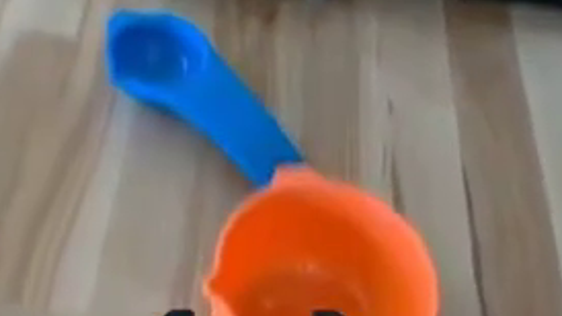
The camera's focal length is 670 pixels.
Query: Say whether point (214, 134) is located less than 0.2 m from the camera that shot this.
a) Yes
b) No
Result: b
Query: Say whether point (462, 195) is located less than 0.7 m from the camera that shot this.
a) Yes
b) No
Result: a
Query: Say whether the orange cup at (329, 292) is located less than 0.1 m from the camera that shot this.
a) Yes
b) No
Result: b
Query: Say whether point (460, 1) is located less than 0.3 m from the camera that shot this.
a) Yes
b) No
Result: b
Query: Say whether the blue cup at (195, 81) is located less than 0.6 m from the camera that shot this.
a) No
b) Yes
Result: b
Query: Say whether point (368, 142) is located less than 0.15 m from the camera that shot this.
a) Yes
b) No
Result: b
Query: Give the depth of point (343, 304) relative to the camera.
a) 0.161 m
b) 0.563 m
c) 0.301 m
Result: c
